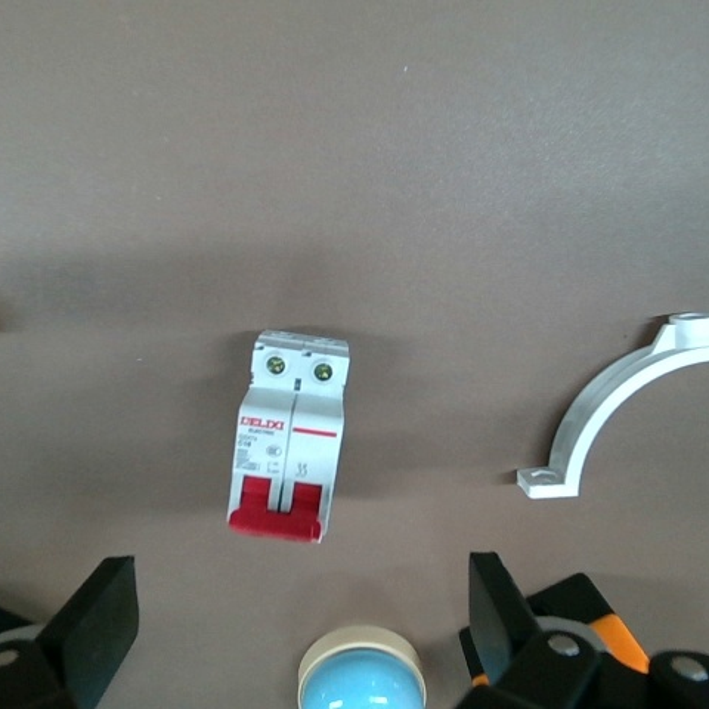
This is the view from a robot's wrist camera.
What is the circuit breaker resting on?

A plain grey-brown surface

With 5 cm more along my pointing direction, would I still be short of the white-grey breaker near (290, 435)? (yes/no)

No.

how much further does the gripper need to advance to be level with the white curved clamp near (696, 340)
Tell me briefly.

It's 8 cm.

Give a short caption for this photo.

Gripper above scattered parts on a plain surface

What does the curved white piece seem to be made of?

It seems to be made of white plastic.

